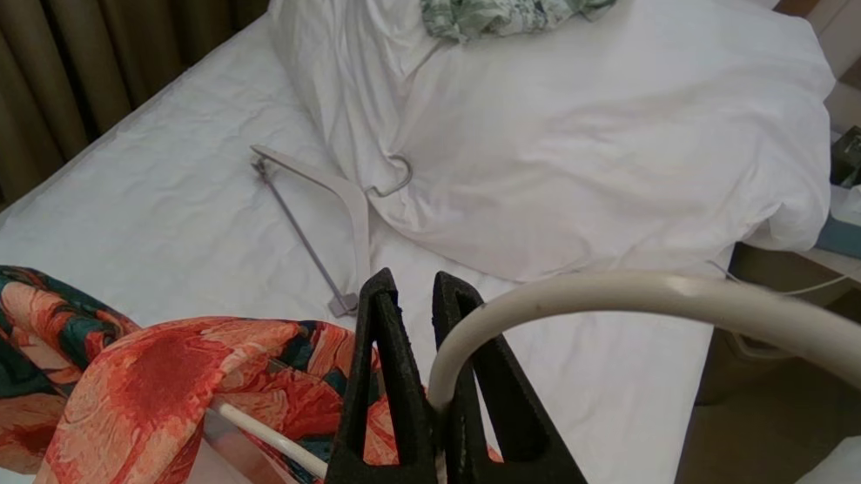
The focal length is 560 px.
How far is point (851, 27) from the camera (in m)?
1.27
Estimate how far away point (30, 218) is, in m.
0.96
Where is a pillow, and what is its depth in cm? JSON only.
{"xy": [561, 136], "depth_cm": 88.8}
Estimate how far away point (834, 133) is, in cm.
140.2
